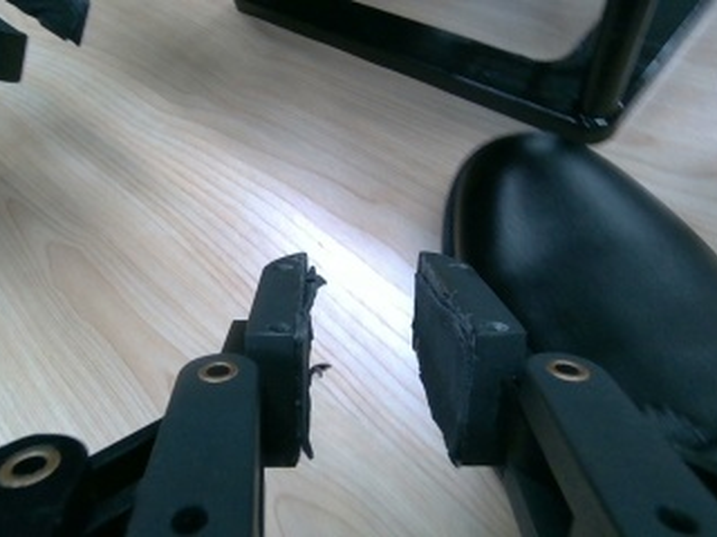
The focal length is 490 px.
distance camera pixel [498, 43]
1) 21.7 in
2) 10.8 in
2) 10.8 in
distance camera pixel [480, 511]
1) 11.3 in
2) 6.9 in
2) 6.9 in
distance camera pixel [543, 432]
1) 4.1 in
2) 2.6 in
2) 2.6 in
